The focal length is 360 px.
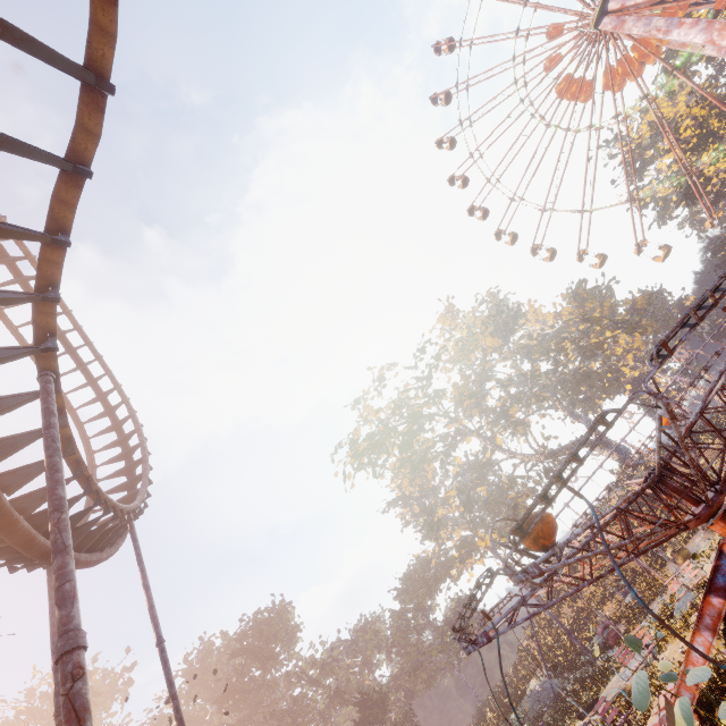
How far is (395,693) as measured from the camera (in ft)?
170

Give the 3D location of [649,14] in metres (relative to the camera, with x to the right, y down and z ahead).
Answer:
(25.40, -30.93, 32.19)

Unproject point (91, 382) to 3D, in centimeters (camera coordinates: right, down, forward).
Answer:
(-1293, 95, 1728)

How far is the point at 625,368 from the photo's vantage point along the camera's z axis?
5331cm

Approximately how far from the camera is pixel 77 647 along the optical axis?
2.81 meters

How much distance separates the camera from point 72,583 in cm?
318

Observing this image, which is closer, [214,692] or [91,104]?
[91,104]

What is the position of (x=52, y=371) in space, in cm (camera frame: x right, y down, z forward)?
(-474, 13, 555)

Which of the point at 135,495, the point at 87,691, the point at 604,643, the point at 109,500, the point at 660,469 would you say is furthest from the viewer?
the point at 604,643

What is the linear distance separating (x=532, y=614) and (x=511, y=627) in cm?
43

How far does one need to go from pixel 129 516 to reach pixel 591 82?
5158 cm

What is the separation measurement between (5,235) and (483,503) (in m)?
62.8

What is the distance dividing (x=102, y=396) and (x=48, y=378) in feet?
47.4

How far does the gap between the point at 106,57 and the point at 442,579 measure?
64.1m

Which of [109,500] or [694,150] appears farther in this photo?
[694,150]

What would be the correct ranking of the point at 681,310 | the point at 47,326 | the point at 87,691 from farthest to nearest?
the point at 681,310
the point at 47,326
the point at 87,691

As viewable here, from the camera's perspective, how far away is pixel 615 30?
1253 inches

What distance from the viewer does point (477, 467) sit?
58.1 metres

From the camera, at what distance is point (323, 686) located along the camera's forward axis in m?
44.9

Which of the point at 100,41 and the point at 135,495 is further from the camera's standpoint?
the point at 135,495

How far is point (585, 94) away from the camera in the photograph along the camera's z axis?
3734 cm

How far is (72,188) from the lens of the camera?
4.46m

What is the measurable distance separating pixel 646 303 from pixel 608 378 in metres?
12.2
